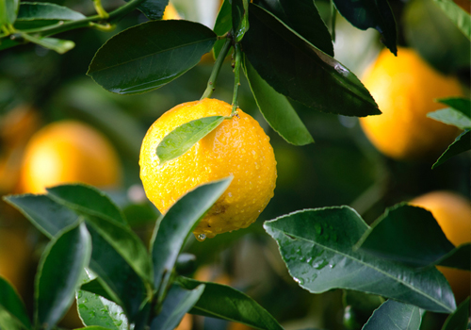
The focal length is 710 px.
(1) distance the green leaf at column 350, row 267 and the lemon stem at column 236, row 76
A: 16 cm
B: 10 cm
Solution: B: 10 cm
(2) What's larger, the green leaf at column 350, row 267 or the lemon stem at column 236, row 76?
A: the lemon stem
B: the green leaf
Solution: B: the green leaf
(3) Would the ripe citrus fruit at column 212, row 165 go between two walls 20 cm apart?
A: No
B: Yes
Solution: B: Yes
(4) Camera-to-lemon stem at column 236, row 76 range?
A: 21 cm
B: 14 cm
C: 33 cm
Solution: C: 33 cm
